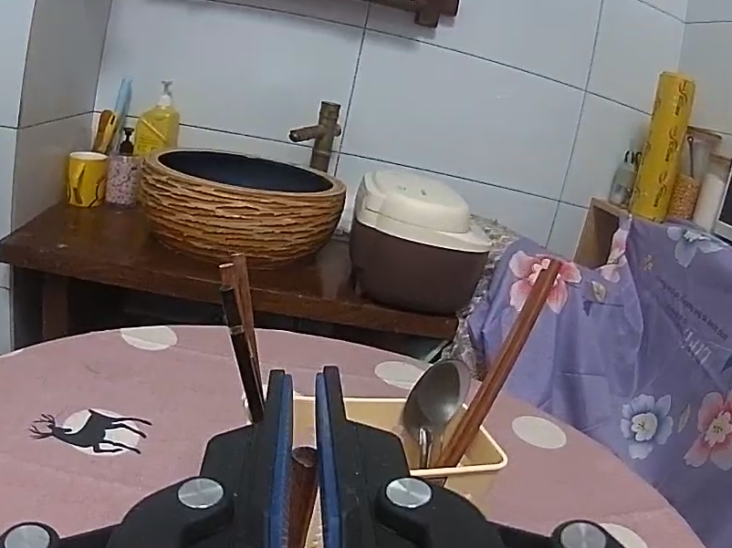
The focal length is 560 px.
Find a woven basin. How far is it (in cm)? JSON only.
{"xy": [209, 203], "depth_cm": 87.8}
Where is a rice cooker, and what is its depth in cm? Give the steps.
Location: (417, 249)
Edge pixels: (352, 226), (486, 260)
Span in the image = sqrt((486 - 352)^2 + (260 - 226)^2) = 138 px
Physical span: about 22.5 cm
Distance from the camera = focal length * physical span / span in the image = 560 * 22.5 / 138 = 91.3 cm
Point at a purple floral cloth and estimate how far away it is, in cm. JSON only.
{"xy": [731, 421], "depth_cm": 68.7}
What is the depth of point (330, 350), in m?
0.714
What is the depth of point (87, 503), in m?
0.376
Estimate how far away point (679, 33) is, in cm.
122.4
